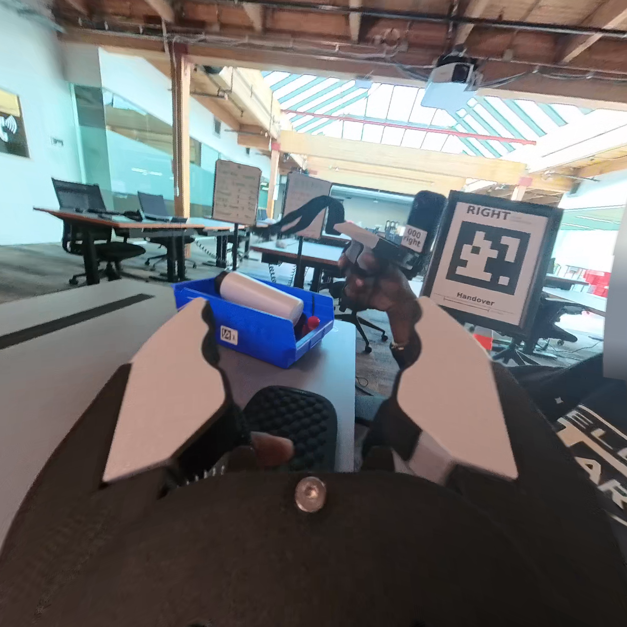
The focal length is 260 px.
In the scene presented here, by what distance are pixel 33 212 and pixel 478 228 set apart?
586.4 cm

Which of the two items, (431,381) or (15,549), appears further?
(431,381)

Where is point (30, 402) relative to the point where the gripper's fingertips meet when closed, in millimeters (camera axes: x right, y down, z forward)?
(-350, 120, 183)

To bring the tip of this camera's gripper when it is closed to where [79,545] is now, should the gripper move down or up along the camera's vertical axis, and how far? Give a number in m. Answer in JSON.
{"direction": "down", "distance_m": 0.051}

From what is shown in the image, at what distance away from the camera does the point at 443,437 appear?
0.206ft

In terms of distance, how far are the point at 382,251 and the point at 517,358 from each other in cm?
261.3

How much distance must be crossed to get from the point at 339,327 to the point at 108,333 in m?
0.52

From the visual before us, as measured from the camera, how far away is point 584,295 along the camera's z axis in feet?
8.53

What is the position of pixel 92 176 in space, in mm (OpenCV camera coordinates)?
(-3853, -2395, 4588)

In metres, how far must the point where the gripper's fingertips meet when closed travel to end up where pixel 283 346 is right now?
0.34

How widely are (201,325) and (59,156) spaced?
627.2 cm

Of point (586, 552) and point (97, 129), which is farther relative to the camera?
point (97, 129)

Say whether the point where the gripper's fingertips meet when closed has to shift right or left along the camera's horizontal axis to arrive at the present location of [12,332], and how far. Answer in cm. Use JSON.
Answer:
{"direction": "left", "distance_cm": 53.3}

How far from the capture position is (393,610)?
37mm

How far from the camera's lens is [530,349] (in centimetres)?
263.3

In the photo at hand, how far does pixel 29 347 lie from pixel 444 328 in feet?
2.02

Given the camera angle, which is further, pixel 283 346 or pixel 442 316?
pixel 283 346

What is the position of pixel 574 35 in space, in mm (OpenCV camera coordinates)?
(2894, -3079, 2912)

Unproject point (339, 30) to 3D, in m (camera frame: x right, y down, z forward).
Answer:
(0.335, -3.613, 3.355)

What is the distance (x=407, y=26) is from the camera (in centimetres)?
315.7

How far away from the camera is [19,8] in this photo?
332.6 cm

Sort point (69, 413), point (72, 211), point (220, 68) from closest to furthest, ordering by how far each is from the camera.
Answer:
1. point (69, 413)
2. point (72, 211)
3. point (220, 68)

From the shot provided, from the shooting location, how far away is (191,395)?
0.07 m

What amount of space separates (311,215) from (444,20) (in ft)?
12.78

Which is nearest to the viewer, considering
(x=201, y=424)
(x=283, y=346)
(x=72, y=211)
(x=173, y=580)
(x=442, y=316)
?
(x=173, y=580)

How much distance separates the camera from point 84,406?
0.34 m

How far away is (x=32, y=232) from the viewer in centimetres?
402.4
